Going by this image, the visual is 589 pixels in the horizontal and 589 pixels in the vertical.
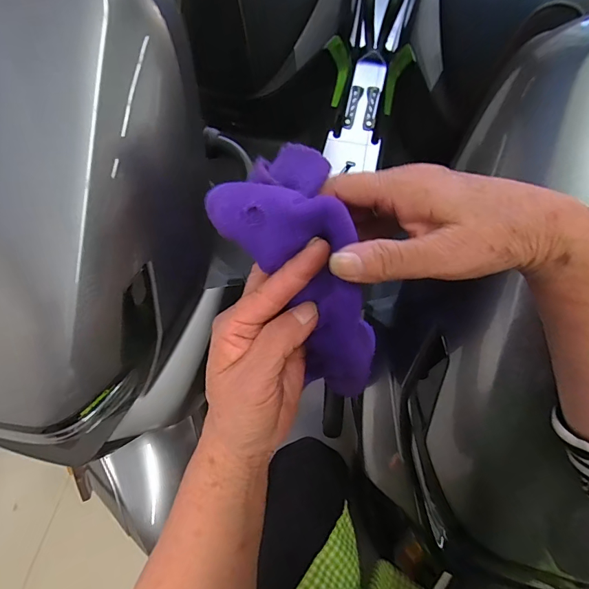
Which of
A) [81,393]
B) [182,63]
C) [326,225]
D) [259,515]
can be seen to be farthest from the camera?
[81,393]

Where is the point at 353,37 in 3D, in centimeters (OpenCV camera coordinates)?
(15.3, -67.0, 102.7)

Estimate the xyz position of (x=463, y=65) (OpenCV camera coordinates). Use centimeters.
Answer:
(31.7, -43.0, 74.0)

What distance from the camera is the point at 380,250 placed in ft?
0.655

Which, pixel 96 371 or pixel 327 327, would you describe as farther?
pixel 96 371

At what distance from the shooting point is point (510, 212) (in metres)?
0.193

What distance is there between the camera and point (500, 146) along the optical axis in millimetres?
301

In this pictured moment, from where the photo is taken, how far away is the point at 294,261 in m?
0.210

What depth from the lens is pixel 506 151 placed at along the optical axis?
30.3 centimetres

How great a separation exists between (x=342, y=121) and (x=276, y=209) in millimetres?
1033

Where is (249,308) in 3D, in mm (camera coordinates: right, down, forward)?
(-25, 8, 221)

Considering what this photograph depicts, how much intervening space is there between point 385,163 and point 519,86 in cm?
76.4

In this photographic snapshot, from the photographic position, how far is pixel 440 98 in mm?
798

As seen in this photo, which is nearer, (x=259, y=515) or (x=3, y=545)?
(x=259, y=515)

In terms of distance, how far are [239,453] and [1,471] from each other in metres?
1.028

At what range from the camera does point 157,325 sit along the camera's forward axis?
0.383 m

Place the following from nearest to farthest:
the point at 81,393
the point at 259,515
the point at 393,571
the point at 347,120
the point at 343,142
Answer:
the point at 259,515, the point at 81,393, the point at 393,571, the point at 347,120, the point at 343,142

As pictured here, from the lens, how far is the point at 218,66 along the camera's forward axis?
0.868 m

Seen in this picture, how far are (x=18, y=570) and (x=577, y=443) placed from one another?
1.155 m

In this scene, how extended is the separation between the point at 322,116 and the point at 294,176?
93.8cm

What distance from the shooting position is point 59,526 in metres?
0.928

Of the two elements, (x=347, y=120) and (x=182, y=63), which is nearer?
(x=182, y=63)

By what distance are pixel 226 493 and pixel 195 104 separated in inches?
11.95
